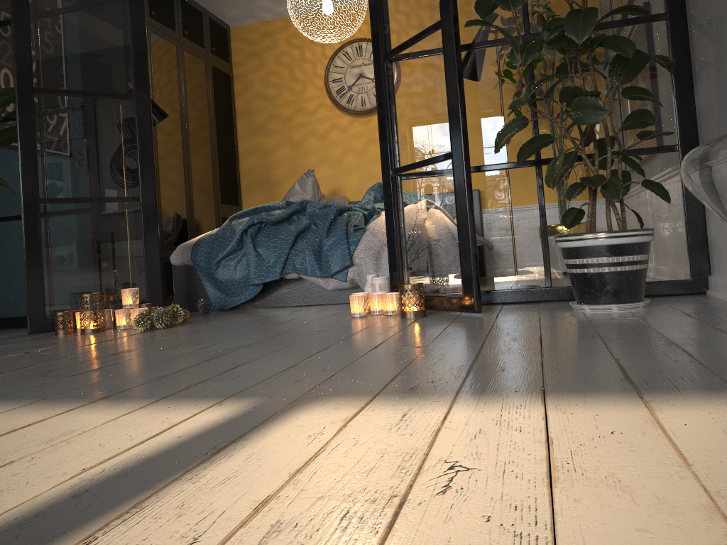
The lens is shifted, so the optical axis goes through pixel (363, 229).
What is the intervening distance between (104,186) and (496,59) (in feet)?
6.80

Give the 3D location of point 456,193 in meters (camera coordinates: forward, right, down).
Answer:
(2.57, 0.38, -0.15)

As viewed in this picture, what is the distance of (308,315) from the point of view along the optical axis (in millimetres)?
3075

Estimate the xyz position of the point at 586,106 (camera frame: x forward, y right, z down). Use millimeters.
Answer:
(2192, 777, -429)

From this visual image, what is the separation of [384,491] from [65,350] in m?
1.97

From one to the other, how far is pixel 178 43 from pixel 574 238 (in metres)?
4.05

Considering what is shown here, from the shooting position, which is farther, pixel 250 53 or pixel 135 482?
pixel 250 53

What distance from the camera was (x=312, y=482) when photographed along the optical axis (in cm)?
77

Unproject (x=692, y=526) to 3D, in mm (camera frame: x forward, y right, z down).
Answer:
(584, 306, 276)

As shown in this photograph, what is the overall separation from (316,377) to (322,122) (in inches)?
186

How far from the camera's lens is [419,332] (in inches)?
83.4

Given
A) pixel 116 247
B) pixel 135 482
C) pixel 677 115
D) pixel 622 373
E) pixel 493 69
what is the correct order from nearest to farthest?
pixel 135 482 → pixel 622 373 → pixel 677 115 → pixel 493 69 → pixel 116 247

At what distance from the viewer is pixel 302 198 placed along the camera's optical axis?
500 cm

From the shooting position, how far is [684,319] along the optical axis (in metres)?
1.97

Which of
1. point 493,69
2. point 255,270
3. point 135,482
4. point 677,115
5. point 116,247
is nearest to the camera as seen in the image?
point 135,482

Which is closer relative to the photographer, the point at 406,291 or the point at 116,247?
the point at 406,291

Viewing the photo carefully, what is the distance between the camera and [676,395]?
41.5 inches

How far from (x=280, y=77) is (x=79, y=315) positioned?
11.9 feet

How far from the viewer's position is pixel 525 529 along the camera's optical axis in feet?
1.98

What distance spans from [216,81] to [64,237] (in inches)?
120

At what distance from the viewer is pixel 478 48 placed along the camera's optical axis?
2949 mm

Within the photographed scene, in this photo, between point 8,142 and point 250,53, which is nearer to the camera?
point 8,142

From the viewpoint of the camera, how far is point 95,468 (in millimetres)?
896
